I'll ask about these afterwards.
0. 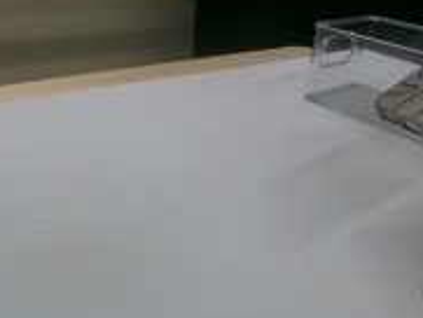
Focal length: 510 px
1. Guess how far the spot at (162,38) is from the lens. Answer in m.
1.921 m.
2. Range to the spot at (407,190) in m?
0.371 m.
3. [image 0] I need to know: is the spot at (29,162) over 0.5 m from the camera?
No.
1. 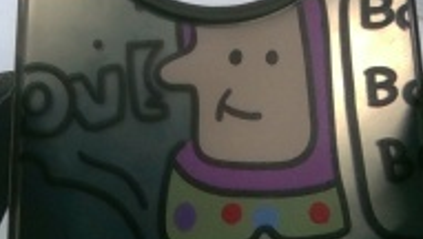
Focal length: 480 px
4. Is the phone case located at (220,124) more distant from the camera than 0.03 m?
Yes.
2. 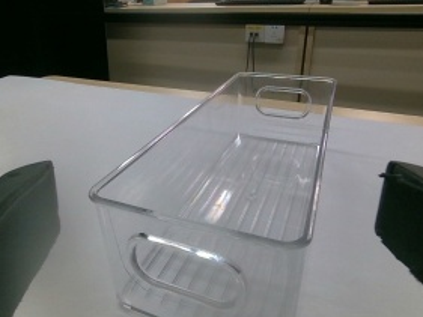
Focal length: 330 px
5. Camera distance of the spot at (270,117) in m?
0.361 m.
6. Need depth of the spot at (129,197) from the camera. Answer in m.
0.185 m.
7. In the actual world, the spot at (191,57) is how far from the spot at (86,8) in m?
0.545 m.
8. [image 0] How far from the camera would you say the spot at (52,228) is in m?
0.273 m.
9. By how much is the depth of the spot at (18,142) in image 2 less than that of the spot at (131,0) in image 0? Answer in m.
1.384 m.
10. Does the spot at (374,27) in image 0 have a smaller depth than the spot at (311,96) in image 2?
No.
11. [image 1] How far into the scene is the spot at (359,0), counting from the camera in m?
0.084 m.
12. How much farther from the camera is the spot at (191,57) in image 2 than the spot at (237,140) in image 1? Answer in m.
1.558 m.
